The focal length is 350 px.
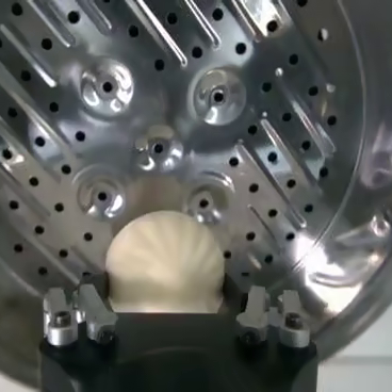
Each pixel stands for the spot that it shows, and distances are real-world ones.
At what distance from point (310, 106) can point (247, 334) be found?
0.520ft

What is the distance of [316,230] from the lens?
271 mm

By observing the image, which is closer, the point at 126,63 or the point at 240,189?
the point at 126,63

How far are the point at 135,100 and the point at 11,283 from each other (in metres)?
0.157

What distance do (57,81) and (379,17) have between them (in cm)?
18.9

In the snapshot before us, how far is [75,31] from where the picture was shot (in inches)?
8.11

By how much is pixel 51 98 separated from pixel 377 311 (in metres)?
0.234

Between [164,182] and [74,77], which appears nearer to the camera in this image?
[74,77]

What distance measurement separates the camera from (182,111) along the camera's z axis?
0.232 metres

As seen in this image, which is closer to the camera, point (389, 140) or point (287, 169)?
point (389, 140)

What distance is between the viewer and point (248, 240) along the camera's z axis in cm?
26.8

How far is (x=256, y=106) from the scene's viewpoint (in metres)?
0.239

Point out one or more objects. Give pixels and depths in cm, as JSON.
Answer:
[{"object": "perforated tray", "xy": [157, 149], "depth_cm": 23.7}]

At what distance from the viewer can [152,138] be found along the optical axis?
0.768ft

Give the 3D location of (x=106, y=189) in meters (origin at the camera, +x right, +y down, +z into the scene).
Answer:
(-0.063, -0.005, 0.239)

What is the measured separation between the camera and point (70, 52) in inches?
8.23

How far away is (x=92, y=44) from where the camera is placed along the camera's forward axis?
21.0cm

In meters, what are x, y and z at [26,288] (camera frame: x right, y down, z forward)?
(-0.125, 0.068, 0.246)
